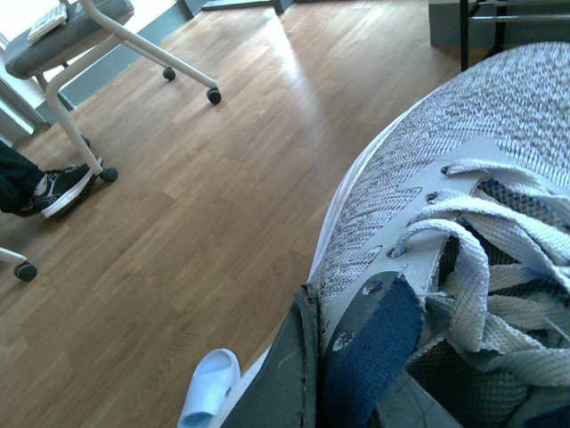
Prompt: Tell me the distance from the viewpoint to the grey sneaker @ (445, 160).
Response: The grey sneaker @ (445, 160) sits about 0.116 m away.

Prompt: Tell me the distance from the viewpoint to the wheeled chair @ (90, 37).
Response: The wheeled chair @ (90, 37) sits about 0.940 m away.

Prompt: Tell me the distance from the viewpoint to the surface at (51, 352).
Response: The surface at (51, 352) sits about 0.846 m away.

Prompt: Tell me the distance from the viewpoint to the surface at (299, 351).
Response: The surface at (299, 351) sits about 0.071 m away.

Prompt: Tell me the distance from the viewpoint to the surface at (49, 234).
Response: The surface at (49, 234) sits about 1.177 m away.

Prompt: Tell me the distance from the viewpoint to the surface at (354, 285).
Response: The surface at (354, 285) sits about 0.084 m away.

